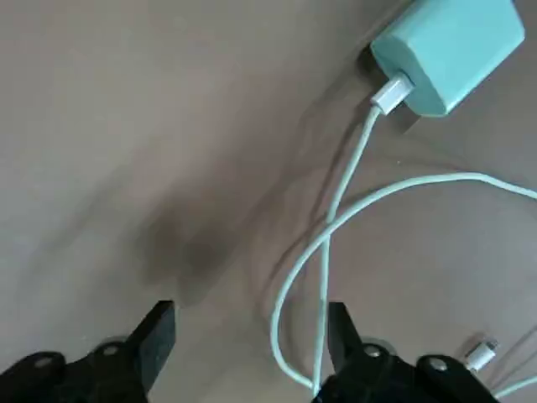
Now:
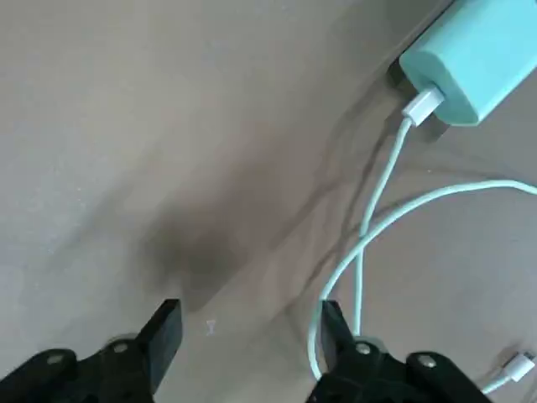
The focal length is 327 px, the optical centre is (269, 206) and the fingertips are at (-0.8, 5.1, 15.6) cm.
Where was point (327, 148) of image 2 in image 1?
[295, 134]
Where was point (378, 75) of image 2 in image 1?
[349, 61]
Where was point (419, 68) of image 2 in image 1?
[389, 55]
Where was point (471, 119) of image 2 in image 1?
[439, 110]
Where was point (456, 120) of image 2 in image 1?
[425, 110]
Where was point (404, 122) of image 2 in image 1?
[373, 110]
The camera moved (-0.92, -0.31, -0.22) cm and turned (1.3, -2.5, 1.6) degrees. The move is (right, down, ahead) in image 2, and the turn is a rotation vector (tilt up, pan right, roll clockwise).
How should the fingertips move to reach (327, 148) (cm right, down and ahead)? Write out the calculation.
In image 1: (295, 134)
Lens distortion: small
Corrected for the turn = (295, 134) rotated by (-1.3, 2.5, -1.6) degrees = (307, 141)
Shift in x = 307 − 327 = -20 px
Pixels from centre = 307 − 269 = 38 px
Depth = (focal length × move right − pixels from centre × move ahead) / shift = (327 × (-0.92) − 38 × (-0.22)) / (-20) = (-300.84 − (-8.36)) / (-20) = -292.48 / (-20) = 14.6 cm
Right of the camera = (x − centre x) × depth / focal length = (327 − 269) × 14.6 / 327 = 2.6 cm
Down from the camera = (y − centre y) × depth / focal length = (148 − 206) × 14.6 / 327 = -2.6 cm
Offset = (right, down, depth) − fingertips = (2.6, -2.6, 14.6) − (-0.8, 5.1, 15.6) = (3.4, -7.7, -1.0) cm
Would the fingertips close on that exact spot? no
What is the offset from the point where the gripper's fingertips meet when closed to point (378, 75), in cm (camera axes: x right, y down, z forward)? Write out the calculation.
In image 1: (349, 61)
Lens distortion: small
Corrected for the turn = (349, 61) rotated by (-1.3, 2.5, -1.6) degrees = (359, 66)
Shift in x = 359 − 378 = -19 px
Pixels from centre = 359 − 269 = 90 px
Depth = (focal length × move right − pixels from centre × move ahead) / shift = (327 × (-0.92) − 90 × (-0.22)) / (-19) = (-300.84 − (-19.8)) / (-19) = -281.04 / (-19) = 14.8 cm
Right of the camera = (x − centre x) × depth / focal length = (378 − 269) × 14.8 / 327 = 4.9 cm
Down from the camera = (y − centre y) × depth / focal length = (75 − 206) × 14.8 / 327 = -5.9 cm
Offset = (right, down, depth) − fingertips = (4.9, -5.9, 14.8) − (-0.8, 5.1, 15.6) = (5.7, -11.0, -0.8) cm
Would the fingertips close on that exact spot? no
